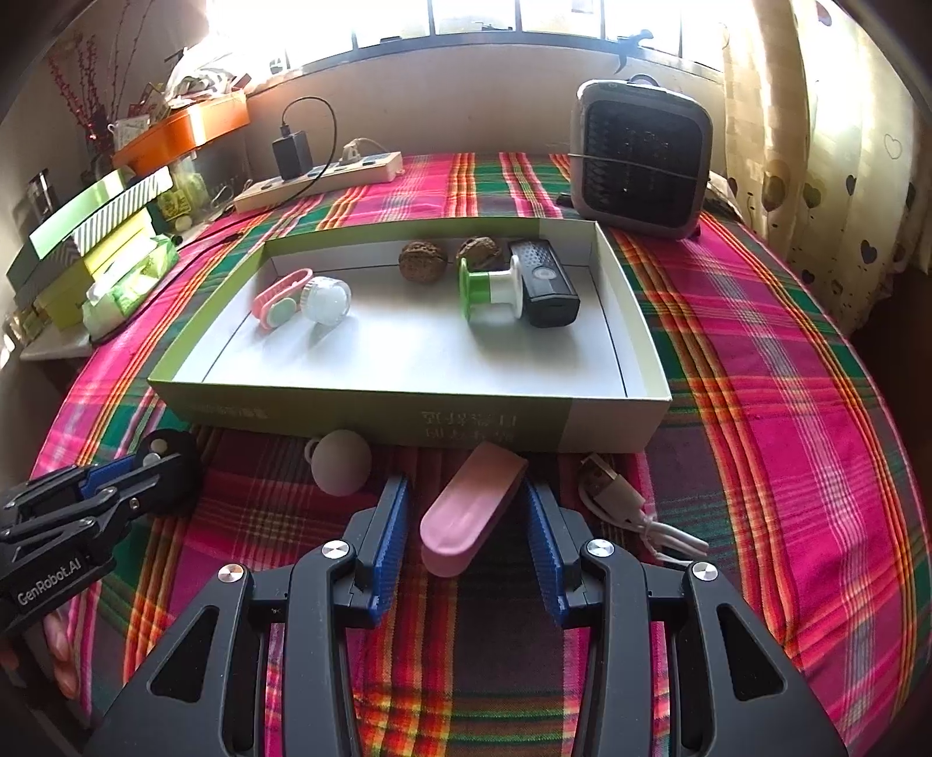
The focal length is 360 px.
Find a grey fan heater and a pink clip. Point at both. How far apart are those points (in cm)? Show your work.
Grey fan heater: pixel (641, 158), depth ~ 20.5 cm
Pink clip: pixel (469, 507), depth ~ 10.4 cm
Gap across the image ~ 25.0 cm
Depth gap = 20.5 - 10.4 = 10.1 cm
Distance = sqrt(gap across the image**2 + depth gap**2) = sqrt(25.0**2 + 10.1**2) = 27.0 cm
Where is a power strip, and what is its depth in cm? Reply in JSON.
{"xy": [363, 176], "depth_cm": 37.8}
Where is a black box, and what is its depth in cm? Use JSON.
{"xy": [545, 283], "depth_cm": 17.4}
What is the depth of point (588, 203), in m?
0.25
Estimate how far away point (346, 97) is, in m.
0.44
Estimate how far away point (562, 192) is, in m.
0.33
